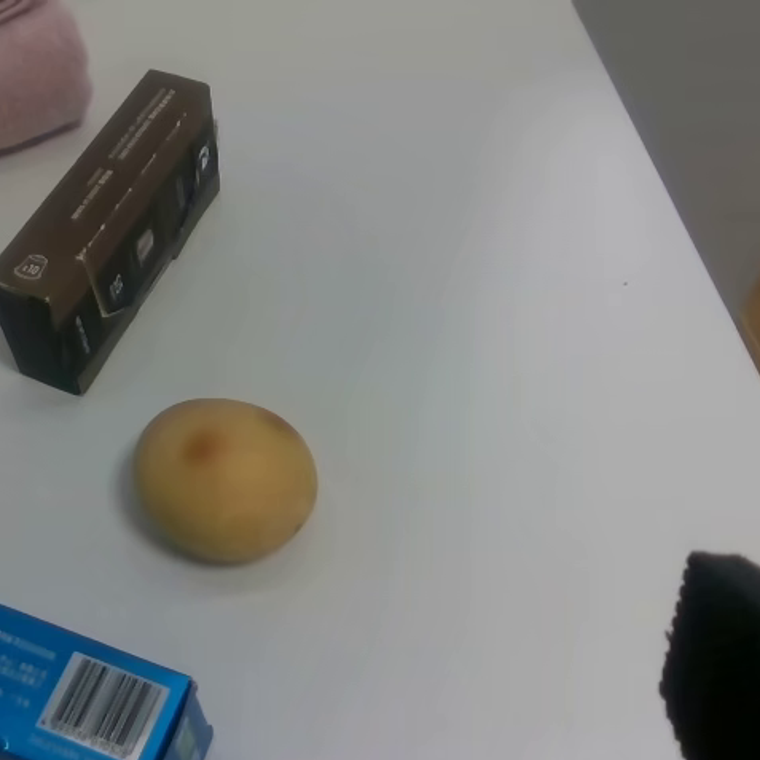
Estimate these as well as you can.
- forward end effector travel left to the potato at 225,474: 0.223 m.
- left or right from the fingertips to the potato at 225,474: Left.
